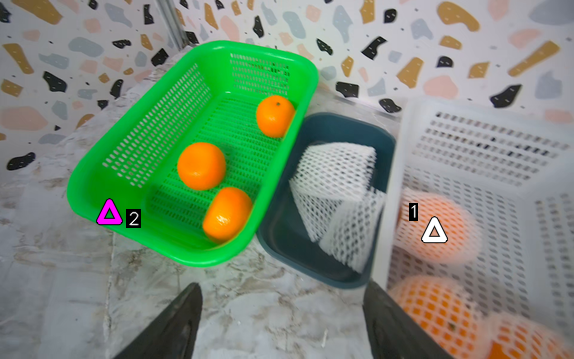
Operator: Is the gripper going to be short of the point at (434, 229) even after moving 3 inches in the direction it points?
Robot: Yes.
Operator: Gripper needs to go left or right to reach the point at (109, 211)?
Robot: left
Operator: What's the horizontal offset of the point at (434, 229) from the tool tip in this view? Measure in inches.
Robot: right by 7.1
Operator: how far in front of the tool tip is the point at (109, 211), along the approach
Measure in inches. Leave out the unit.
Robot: 5.7
